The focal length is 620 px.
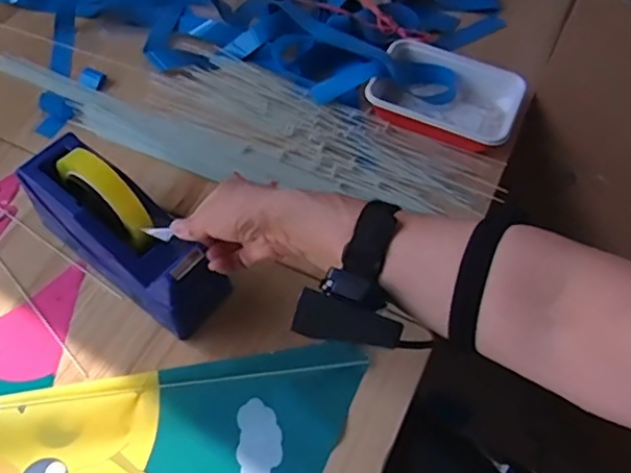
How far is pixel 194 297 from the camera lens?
1.756 ft

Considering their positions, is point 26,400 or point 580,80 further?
point 580,80

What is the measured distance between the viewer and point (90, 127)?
2.354 ft

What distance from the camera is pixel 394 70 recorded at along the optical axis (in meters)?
0.719

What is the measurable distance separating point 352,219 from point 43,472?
1.143ft

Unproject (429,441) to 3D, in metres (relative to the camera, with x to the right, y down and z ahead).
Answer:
(0.108, 0.195, 0.586)

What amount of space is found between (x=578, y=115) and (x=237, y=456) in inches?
19.60

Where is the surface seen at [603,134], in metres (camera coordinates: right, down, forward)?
(0.309, -0.109, 0.657)

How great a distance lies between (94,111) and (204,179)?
16.5cm

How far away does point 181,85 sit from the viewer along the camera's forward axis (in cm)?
75.3

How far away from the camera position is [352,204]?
421mm

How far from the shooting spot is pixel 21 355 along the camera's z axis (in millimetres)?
579

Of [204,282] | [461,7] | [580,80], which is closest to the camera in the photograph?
[204,282]

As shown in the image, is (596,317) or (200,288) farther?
(200,288)

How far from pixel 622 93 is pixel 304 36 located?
14.80 inches

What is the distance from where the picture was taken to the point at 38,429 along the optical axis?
540mm

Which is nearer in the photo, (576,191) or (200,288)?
(200,288)

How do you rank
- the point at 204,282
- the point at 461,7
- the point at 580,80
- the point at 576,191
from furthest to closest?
the point at 461,7
the point at 576,191
the point at 580,80
the point at 204,282

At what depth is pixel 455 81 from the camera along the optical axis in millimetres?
760

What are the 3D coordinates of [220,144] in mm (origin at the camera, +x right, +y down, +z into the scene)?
(-107, -105, 707)

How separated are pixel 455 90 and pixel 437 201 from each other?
0.177 metres

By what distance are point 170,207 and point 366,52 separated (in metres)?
0.292

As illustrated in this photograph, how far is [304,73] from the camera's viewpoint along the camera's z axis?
2.521 feet
